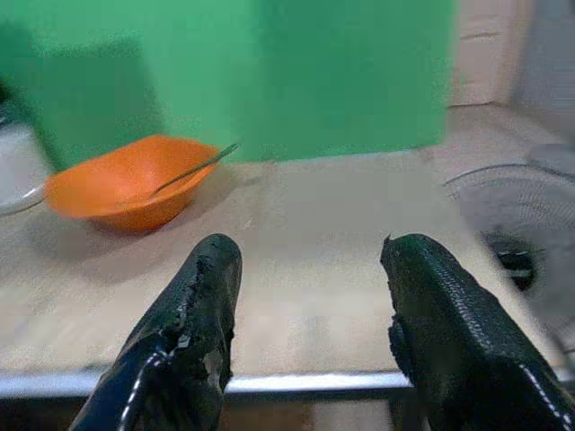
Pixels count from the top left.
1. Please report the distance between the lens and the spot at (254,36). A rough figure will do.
Roughly 0.44 m
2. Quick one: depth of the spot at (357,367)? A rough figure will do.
Roughly 0.25 m
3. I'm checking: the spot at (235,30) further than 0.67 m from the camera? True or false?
False
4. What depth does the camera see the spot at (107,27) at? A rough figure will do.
Roughly 0.45 m
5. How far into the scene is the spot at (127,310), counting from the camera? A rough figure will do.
Roughly 0.31 m
